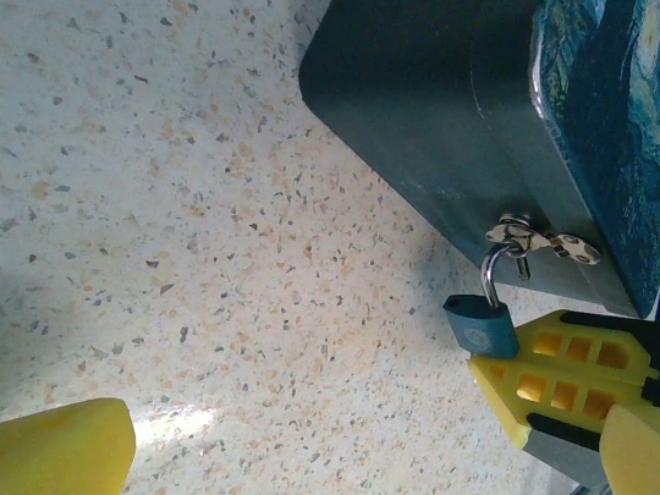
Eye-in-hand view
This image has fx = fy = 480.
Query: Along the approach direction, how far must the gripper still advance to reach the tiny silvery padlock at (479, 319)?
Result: 3.0 in.
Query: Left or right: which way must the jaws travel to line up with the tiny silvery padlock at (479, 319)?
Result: Right.
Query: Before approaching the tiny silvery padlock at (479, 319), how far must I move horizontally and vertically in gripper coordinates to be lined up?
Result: Right: 1.6 in, then down: 1.1 in.
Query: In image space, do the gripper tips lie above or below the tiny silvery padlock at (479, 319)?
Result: Below.
